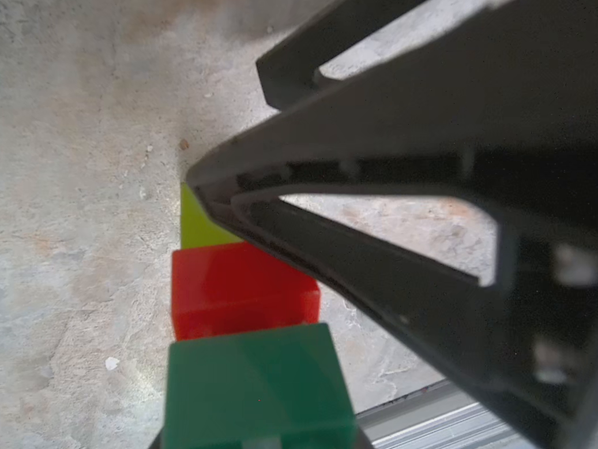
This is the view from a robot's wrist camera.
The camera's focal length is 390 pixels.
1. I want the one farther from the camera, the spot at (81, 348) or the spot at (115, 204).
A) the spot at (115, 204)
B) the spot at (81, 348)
B
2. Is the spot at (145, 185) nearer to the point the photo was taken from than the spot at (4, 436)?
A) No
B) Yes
B
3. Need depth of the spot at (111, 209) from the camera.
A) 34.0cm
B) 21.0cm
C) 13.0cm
C
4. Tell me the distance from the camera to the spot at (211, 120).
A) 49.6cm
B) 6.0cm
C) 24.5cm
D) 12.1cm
D
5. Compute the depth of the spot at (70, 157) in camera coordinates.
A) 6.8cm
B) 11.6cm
B
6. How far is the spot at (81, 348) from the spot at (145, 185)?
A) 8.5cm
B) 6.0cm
A
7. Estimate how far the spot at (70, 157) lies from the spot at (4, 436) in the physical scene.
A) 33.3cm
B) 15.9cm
B
